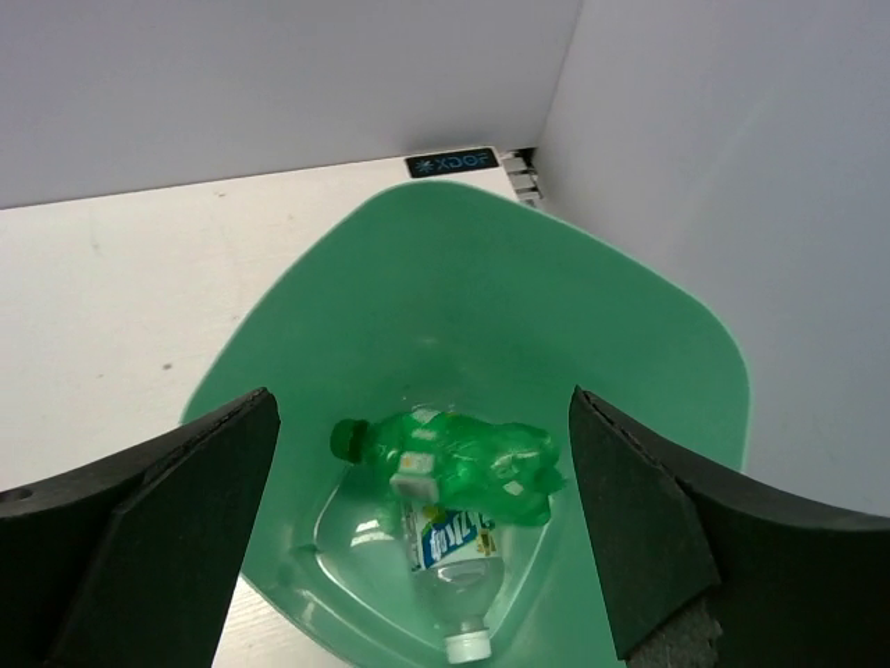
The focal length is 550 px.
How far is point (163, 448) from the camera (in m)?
0.099
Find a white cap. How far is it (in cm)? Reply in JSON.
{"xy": [465, 647], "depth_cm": 38.5}
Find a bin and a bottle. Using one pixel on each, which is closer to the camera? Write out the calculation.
Bin: pixel (530, 298), depth: about 32.0 cm
Bottle: pixel (452, 546), depth: about 37.0 cm
Compare the depths: 32.0 < 37.0
Closer: bin
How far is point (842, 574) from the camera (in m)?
0.049
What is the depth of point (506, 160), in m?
0.673
